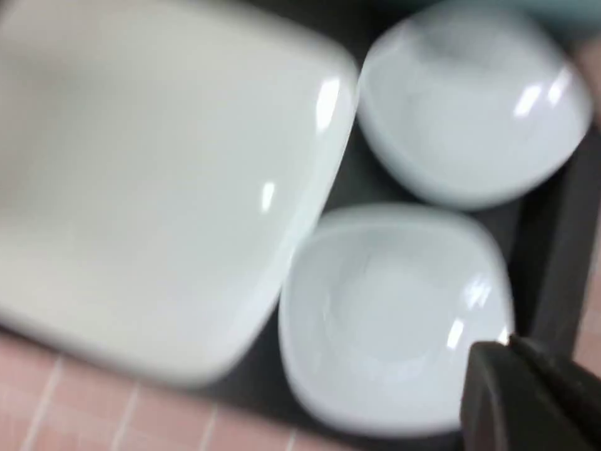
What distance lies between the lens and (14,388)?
0.341m

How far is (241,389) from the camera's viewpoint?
34.1cm

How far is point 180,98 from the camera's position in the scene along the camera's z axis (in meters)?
0.372

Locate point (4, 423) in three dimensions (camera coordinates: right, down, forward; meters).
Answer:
(-0.176, 0.117, 0.336)

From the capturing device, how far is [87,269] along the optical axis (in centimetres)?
34.7

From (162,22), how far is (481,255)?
0.256 m

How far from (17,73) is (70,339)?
0.579 ft

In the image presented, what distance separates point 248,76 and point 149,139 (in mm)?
76

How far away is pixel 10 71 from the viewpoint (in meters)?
0.373

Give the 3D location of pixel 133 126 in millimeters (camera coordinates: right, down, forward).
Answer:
(-108, -64, 368)

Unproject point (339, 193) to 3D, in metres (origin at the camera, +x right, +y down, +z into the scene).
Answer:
(0.025, -0.020, 0.363)

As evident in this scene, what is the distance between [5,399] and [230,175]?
0.191m

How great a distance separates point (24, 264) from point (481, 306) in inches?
10.99

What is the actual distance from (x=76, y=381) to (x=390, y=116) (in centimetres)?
25.7

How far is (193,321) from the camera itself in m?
0.340

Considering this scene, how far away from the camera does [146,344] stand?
1.105ft

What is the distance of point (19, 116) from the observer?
1.205 ft

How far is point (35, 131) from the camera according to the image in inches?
14.38
